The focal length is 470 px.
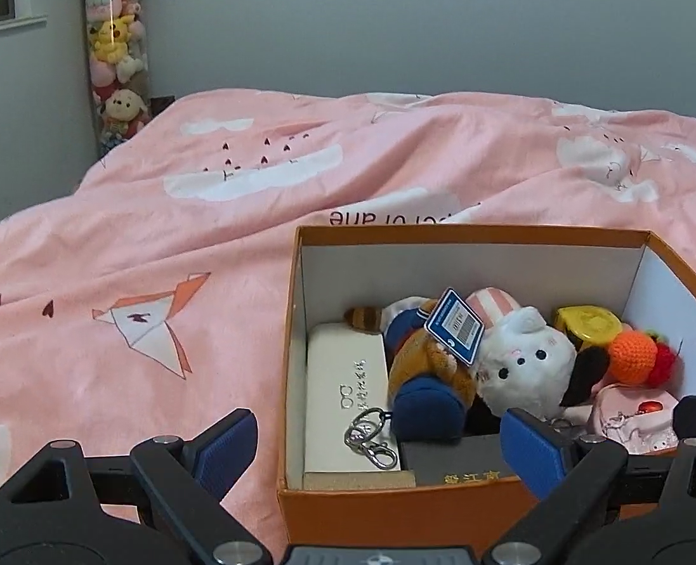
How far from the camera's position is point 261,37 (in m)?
1.758

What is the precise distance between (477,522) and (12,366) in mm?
291

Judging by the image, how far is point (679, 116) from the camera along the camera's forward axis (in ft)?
3.411

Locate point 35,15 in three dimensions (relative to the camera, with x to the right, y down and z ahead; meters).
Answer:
(-1.157, -0.981, 1.240)

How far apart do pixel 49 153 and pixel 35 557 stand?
6.162 ft

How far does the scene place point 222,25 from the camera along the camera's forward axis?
1.725 meters

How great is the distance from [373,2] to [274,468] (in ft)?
6.147

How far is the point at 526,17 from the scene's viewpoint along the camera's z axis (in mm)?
1637

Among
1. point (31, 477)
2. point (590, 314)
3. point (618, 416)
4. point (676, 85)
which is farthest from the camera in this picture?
point (676, 85)

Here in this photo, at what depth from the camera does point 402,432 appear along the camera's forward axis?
0.265 metres

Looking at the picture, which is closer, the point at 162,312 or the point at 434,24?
the point at 162,312

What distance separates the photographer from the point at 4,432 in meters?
0.204

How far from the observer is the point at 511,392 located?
0.277 meters

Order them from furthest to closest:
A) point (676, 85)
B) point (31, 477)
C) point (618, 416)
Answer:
1. point (676, 85)
2. point (618, 416)
3. point (31, 477)

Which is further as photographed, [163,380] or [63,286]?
[63,286]

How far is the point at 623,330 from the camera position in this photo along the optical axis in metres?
0.321

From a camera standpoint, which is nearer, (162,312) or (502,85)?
(162,312)

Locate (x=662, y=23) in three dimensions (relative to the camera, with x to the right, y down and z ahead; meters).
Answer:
(1.373, -1.188, 1.537)

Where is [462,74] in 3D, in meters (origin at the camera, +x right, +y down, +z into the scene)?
(0.461, -0.871, 1.796)

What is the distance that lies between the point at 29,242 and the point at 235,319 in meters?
0.235

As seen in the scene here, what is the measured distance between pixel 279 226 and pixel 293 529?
1.088 feet

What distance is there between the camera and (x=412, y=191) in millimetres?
504

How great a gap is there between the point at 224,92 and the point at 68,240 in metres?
0.669
